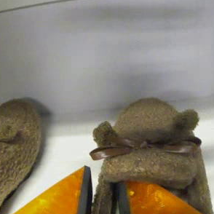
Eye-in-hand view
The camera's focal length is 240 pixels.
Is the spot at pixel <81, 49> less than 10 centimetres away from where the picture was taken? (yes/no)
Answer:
No
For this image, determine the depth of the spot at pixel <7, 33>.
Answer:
Roughly 22.5 centimetres
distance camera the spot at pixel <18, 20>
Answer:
Roughly 21.7 centimetres
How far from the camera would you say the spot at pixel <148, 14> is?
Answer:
Roughly 21.6 centimetres
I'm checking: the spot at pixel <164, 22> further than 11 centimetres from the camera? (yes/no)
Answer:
Yes
